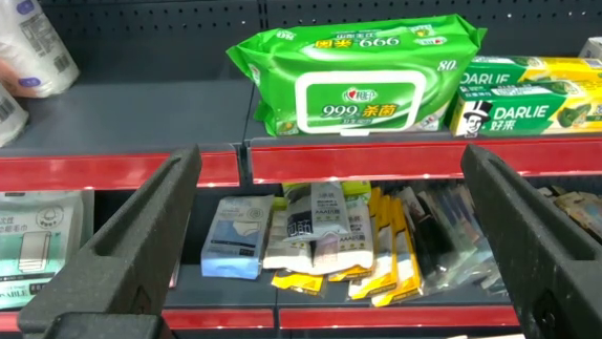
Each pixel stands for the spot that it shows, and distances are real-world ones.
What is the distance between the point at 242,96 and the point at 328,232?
13.55 inches

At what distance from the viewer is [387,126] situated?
1.198ft

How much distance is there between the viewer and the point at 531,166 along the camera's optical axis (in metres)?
0.408

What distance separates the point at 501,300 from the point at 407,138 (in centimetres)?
59.8

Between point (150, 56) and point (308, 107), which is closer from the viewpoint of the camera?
point (308, 107)

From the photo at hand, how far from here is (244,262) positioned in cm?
71.6

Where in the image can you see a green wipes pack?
[362, 73]

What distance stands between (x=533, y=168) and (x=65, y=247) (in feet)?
2.699

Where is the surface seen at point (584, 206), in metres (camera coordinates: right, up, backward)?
(0.679, -0.088, -0.810)

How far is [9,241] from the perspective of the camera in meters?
0.675

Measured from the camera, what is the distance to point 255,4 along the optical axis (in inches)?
22.00

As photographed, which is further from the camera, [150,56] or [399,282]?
[399,282]

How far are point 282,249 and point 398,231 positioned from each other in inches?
10.49

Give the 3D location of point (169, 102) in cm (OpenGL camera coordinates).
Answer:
(-17.2, 8.7, -44.6)

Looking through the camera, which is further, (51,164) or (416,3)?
(416,3)

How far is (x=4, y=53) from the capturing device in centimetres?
40.8

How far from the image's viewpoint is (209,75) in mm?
492

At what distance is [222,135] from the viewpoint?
39.2cm

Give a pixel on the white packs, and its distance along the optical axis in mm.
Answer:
(12, 51), 411 mm
